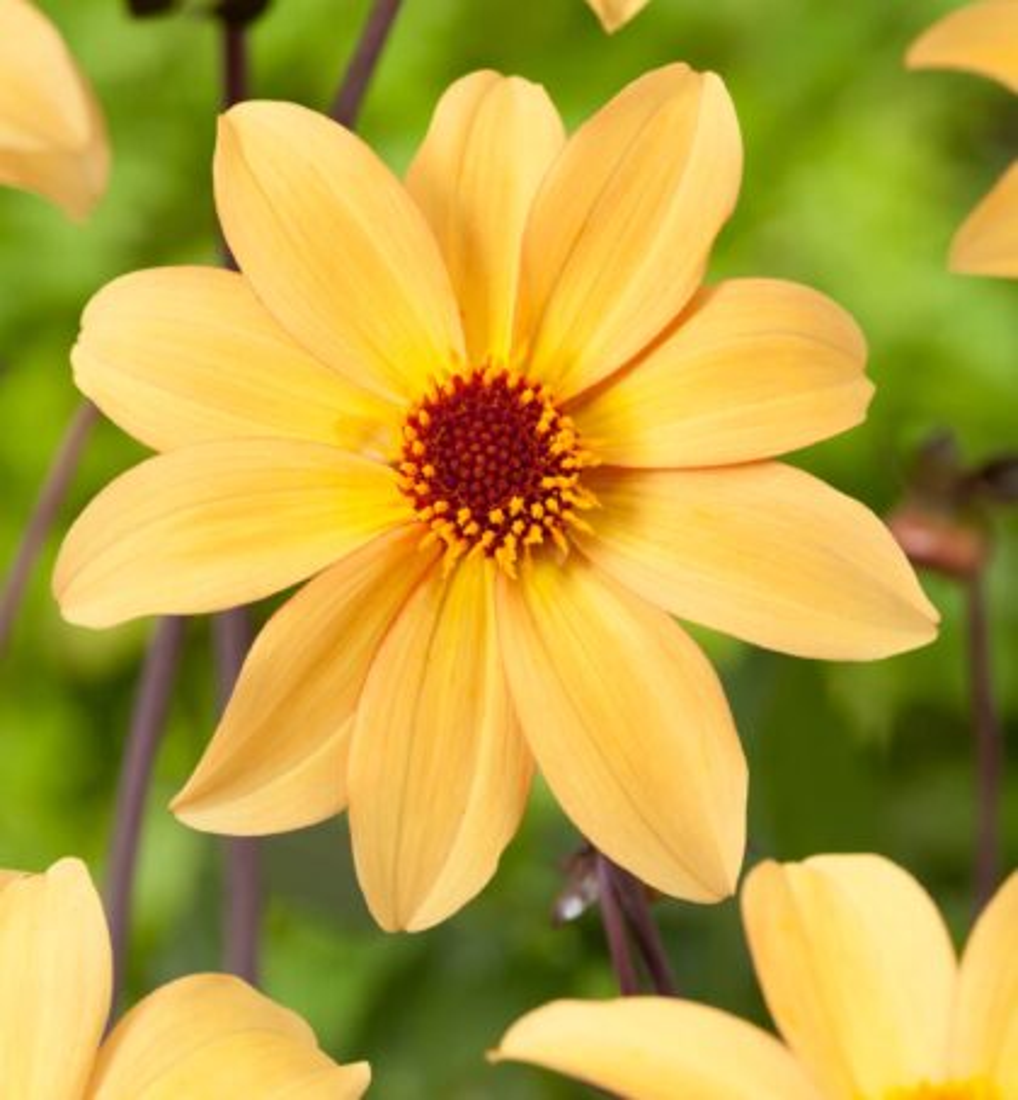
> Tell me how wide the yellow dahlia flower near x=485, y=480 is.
Something like 3.5 inches.
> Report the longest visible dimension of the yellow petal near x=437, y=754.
Approximately 1.5 inches.
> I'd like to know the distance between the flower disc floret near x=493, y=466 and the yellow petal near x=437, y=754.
I'd say 1.3 inches.
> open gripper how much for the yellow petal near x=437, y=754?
I'd say 0.7 inches.
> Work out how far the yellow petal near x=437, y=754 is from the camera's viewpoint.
14.5 inches, roughly.
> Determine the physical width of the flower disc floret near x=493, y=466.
0.8 inches wide.
